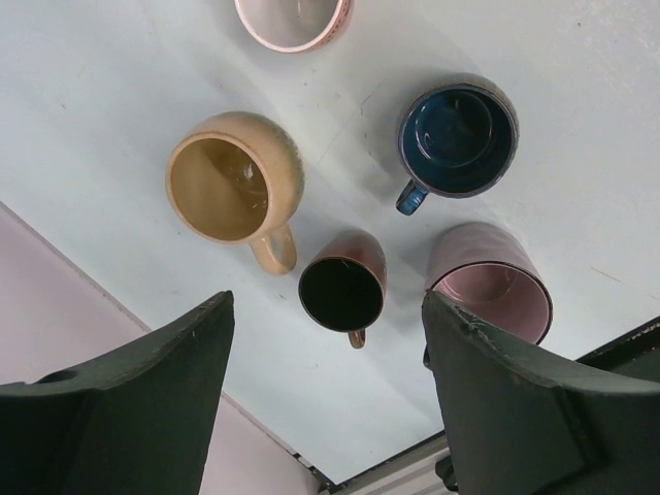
<question>Tell me: right or left, which way does the blue mug at (459, 129) have to move to be centred across the width of the photo?</question>
<answer>left</answer>
<question>hey, is the gripper to the right of the pink mug at (507, 284) right now? Return a boolean.</question>
<answer>false</answer>
<question>In screen terms, is the pink mug at (507, 284) up or down from the blue mug at (459, 129)?</question>
<answer>down</answer>
